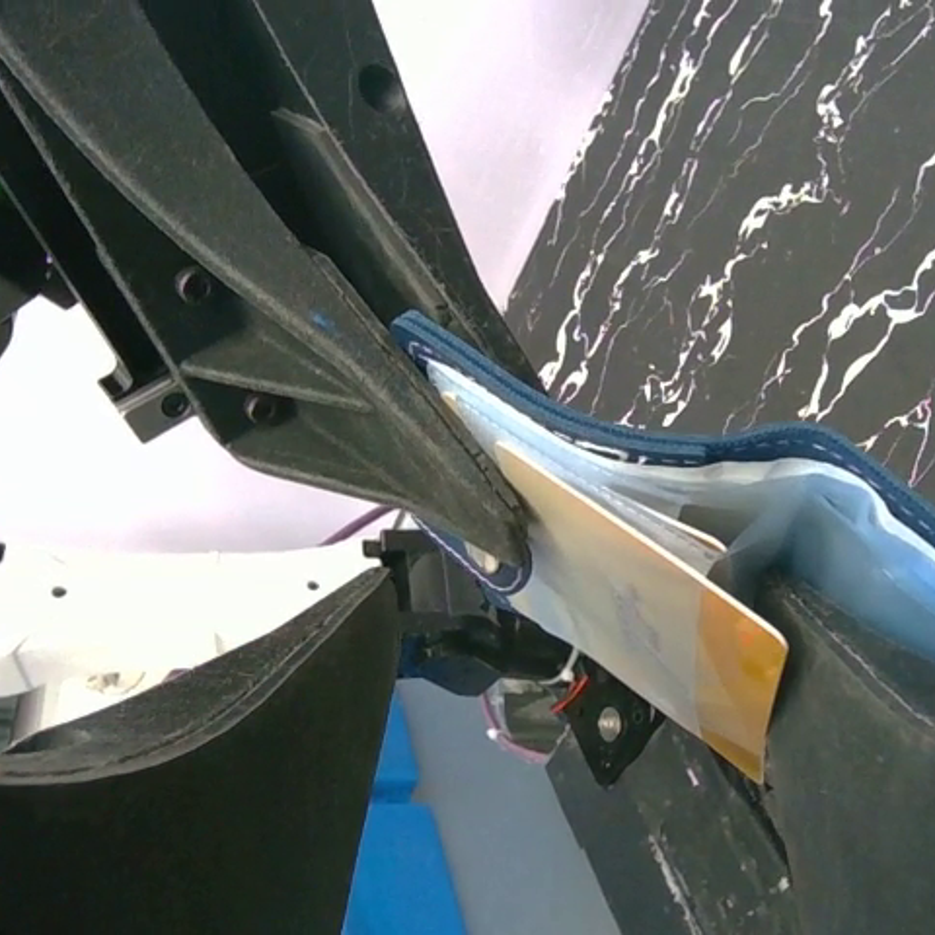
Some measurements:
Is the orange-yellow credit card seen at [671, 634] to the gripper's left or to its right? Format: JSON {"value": "right"}
